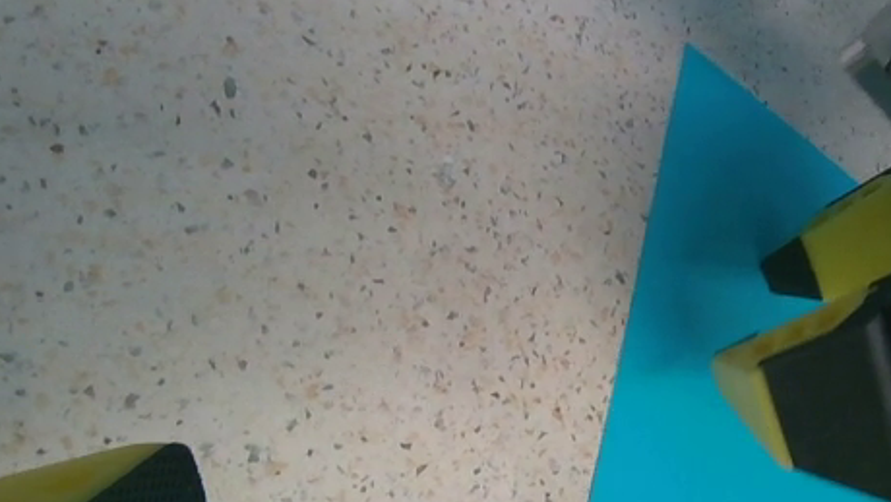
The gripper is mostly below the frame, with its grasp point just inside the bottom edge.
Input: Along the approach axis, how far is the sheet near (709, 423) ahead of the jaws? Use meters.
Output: Approx. 0.140m.
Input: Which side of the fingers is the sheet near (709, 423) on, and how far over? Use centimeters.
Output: Right 5.3cm.
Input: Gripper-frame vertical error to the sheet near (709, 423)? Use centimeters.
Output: Down 11.9cm.
